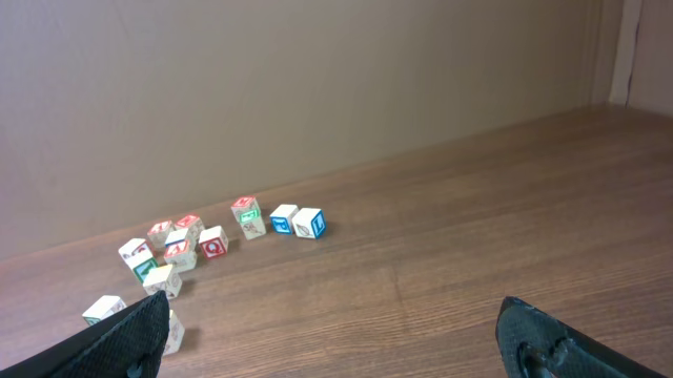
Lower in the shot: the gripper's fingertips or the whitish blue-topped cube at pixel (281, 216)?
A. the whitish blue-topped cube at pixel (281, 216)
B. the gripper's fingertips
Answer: B.
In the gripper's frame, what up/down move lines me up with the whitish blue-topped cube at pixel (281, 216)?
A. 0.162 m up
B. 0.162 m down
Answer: B.
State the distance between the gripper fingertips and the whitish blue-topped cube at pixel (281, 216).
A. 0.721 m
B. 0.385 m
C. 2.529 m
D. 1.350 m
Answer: B.
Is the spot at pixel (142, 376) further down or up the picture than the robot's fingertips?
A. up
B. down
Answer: B.
